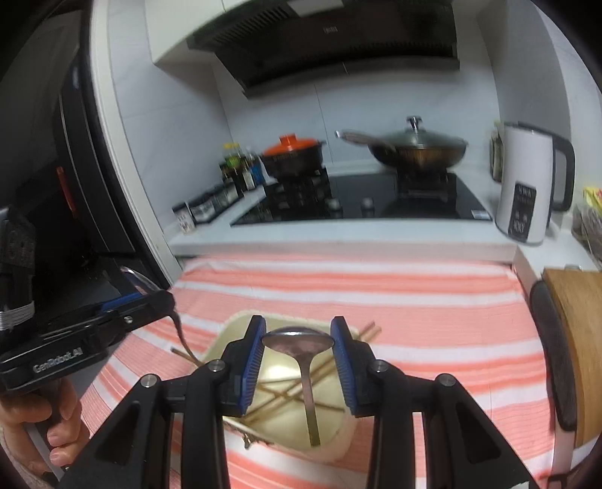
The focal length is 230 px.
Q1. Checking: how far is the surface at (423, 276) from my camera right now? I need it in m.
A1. 0.40 meters.

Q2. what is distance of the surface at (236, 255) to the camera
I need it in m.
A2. 0.61 meters.

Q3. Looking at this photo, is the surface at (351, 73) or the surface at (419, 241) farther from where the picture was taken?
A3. The surface at (351, 73).

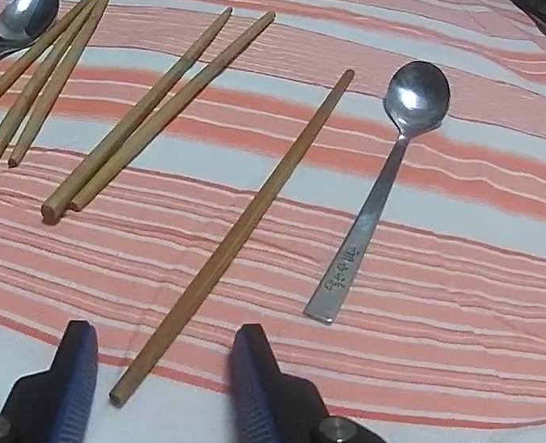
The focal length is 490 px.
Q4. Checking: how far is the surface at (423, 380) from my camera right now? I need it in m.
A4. 0.13 meters.

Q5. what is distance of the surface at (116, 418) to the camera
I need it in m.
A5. 0.10 meters.

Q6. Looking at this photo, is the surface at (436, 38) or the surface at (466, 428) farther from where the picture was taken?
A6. The surface at (436, 38).

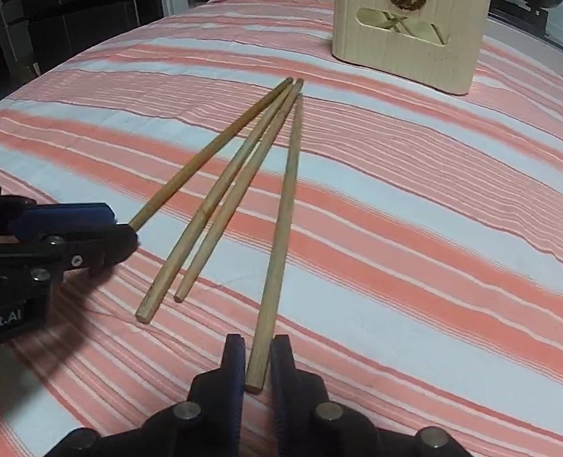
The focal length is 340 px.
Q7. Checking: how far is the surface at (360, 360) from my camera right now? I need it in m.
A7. 0.12 meters.

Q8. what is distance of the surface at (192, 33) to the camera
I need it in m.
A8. 0.43 meters.

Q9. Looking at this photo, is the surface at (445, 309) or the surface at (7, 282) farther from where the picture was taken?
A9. The surface at (445, 309).

